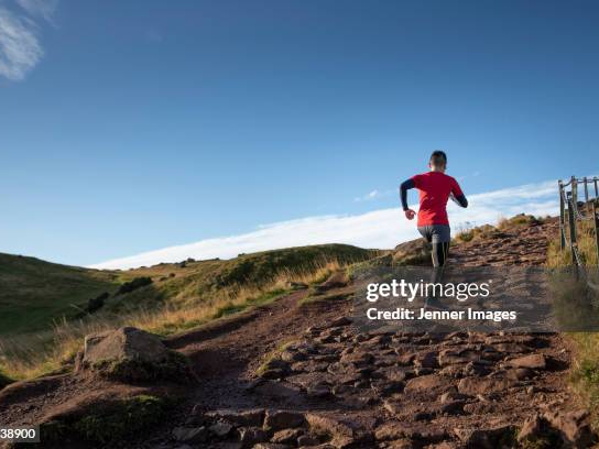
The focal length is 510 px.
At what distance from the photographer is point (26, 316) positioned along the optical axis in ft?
118

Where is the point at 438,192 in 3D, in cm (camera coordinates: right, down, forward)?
(237, -55, 876)

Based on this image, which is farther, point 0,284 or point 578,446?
point 0,284

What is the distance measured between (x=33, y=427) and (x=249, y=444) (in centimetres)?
265

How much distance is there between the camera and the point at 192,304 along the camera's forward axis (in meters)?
27.3

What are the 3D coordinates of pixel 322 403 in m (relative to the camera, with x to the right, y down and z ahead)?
(0.27, 2.18, 6.26)

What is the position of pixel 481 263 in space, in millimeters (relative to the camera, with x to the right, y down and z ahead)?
(4638, 997, 13131)

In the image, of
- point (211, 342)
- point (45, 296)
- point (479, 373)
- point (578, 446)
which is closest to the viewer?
point (578, 446)

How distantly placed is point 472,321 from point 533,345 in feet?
4.33

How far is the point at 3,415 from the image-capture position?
6874 millimetres

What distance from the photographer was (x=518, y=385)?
5.82 meters

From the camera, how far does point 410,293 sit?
1135cm

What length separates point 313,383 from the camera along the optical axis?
6.83 meters

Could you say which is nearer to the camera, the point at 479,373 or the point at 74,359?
the point at 479,373

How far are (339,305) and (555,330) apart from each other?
5175 millimetres

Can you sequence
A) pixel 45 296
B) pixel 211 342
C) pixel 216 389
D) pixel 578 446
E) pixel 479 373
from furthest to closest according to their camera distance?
pixel 45 296, pixel 211 342, pixel 216 389, pixel 479 373, pixel 578 446

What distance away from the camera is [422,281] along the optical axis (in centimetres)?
1220

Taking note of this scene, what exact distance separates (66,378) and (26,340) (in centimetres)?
1795

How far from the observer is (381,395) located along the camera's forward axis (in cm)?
621

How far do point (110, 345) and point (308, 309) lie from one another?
4.96m

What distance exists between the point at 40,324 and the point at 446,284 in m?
29.7

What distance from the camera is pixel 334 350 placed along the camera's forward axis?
26.7 ft

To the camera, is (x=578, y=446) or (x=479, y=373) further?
(x=479, y=373)
